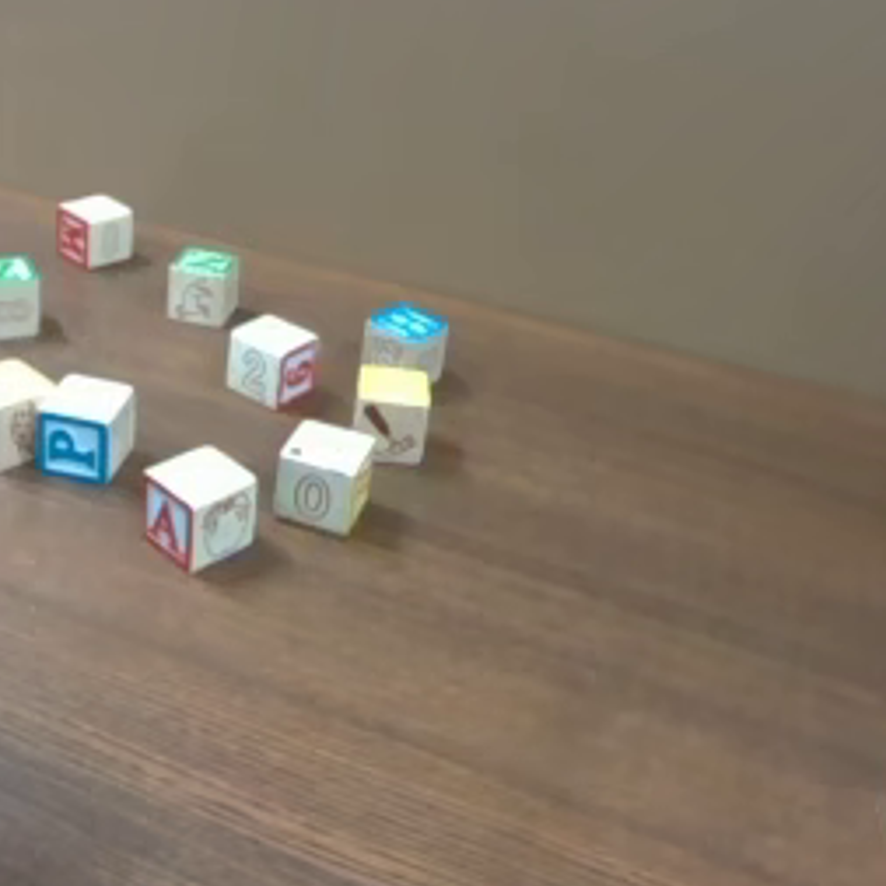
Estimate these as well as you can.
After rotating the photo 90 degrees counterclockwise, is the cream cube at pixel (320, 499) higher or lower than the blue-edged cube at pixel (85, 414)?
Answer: higher
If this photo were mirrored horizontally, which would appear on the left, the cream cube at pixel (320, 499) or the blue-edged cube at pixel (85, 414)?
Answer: the cream cube
